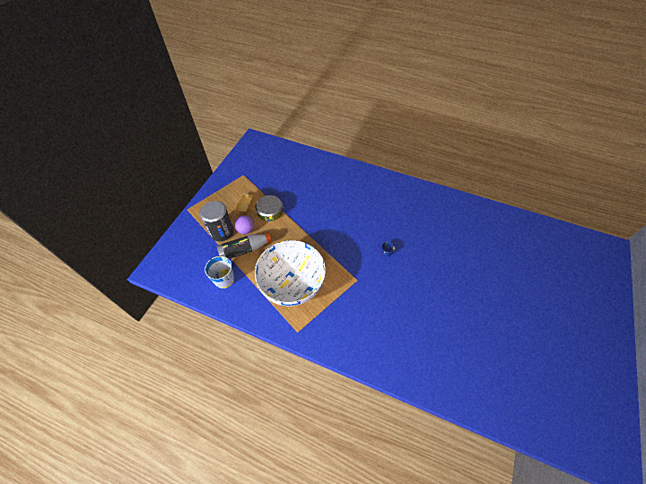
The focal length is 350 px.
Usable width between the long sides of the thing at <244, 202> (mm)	32
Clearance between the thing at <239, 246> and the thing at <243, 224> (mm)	17
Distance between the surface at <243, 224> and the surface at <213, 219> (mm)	93
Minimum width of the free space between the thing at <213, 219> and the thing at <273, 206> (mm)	84
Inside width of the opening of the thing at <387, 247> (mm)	34
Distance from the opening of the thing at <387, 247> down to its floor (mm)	17
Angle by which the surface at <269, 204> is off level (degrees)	0
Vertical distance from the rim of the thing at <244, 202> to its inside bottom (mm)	15
